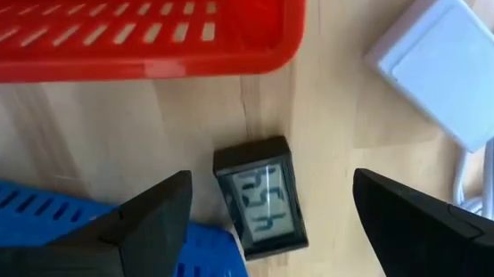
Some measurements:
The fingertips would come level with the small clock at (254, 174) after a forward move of 0.8in.
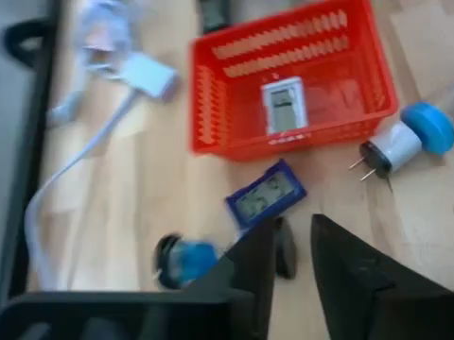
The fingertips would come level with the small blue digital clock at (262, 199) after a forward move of 5.2in.
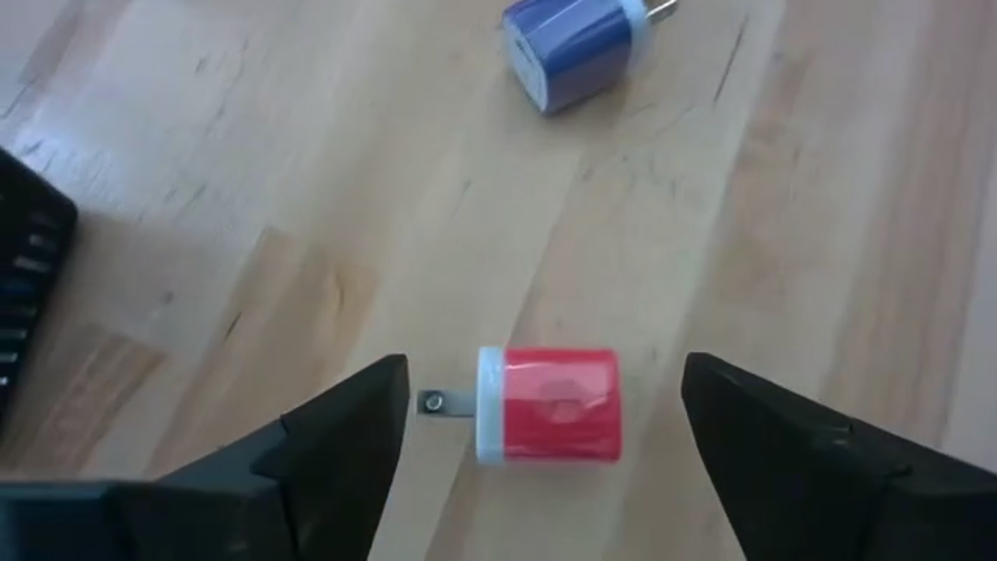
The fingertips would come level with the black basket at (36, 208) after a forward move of 2.0in.
